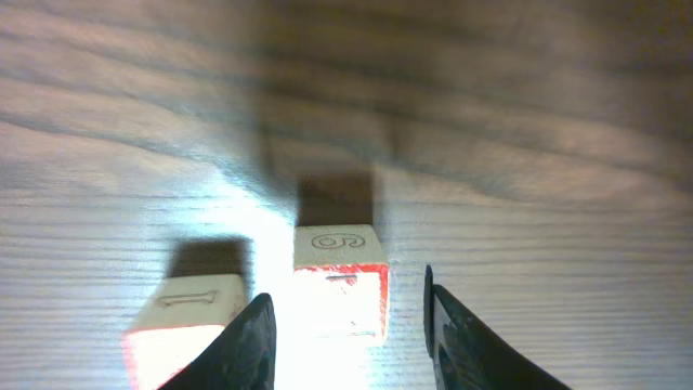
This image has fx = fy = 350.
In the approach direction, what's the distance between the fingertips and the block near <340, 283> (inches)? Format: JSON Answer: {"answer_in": 0.4}
